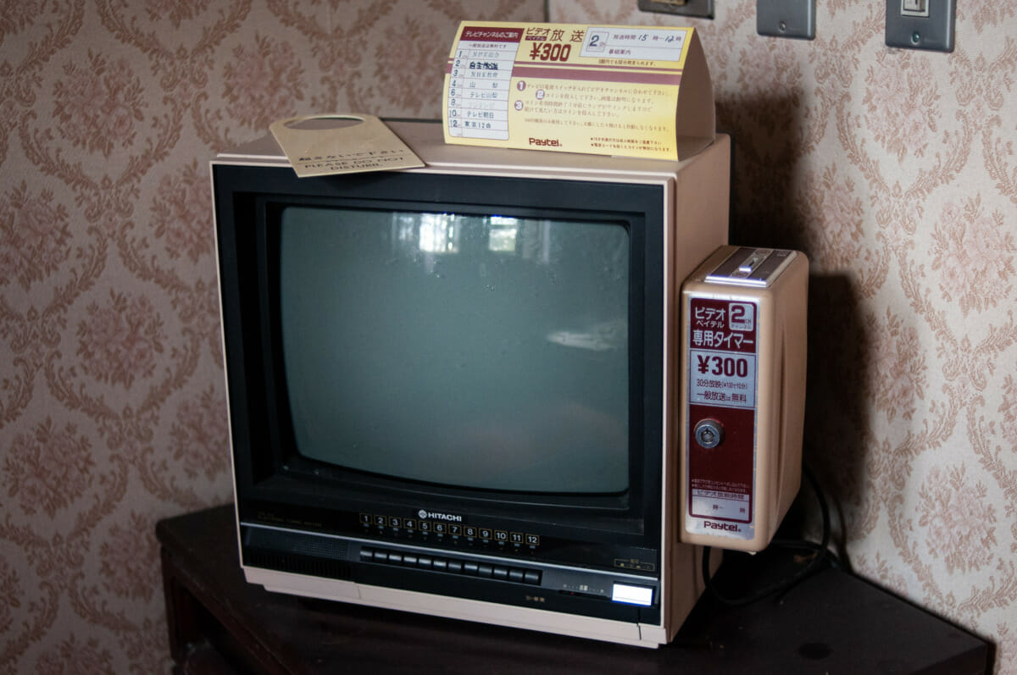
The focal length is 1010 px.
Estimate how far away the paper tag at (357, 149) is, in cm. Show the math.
Edge pixels: (269, 126), (425, 166)
Physical size: about 17.7 cm
Size in pixels = sqrt((425 - 269)^2 + (166 - 126)^2) = 161 px
Depth = focal length * physical size / size in pixels = 1010 * 17.7 / 161 = 111.0 cm
